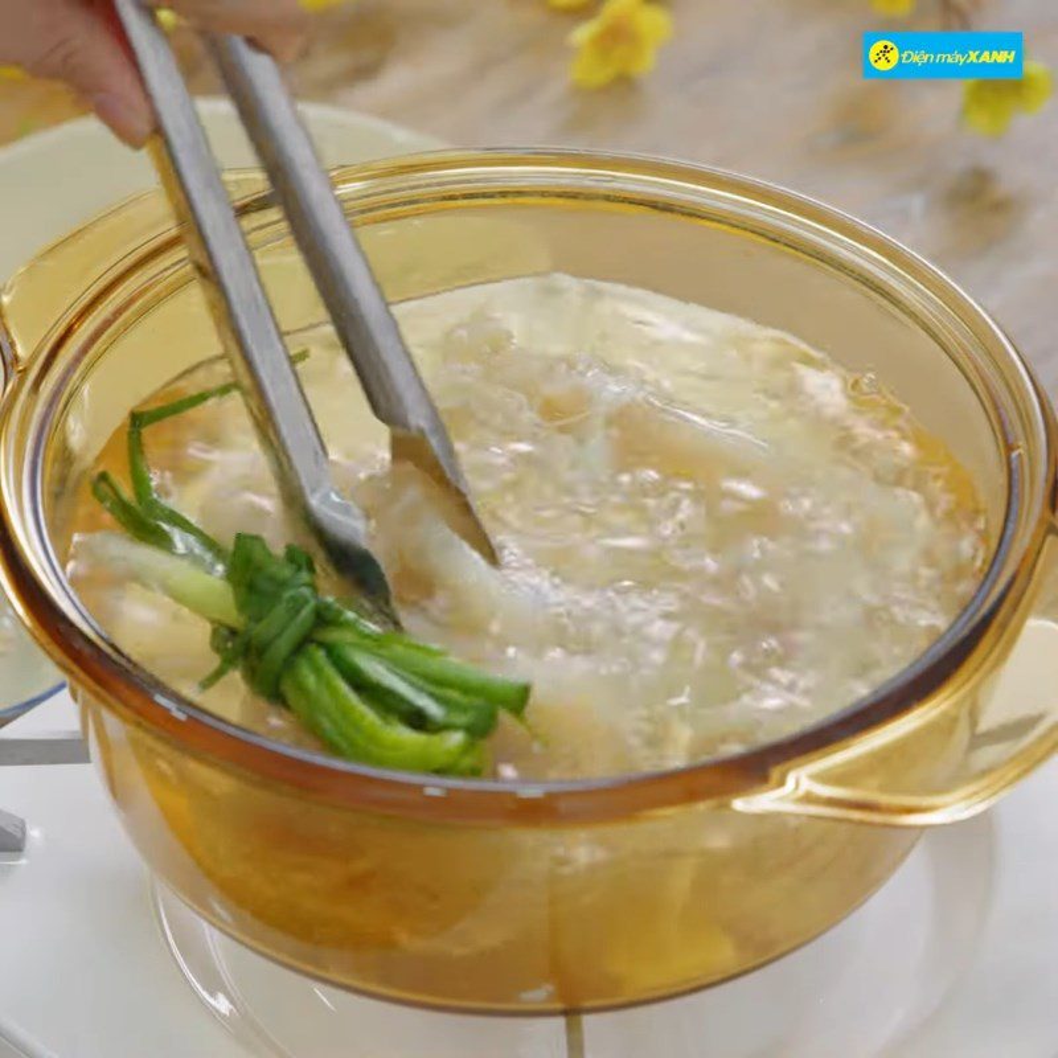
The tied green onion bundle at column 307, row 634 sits 0.491 m from the camera.
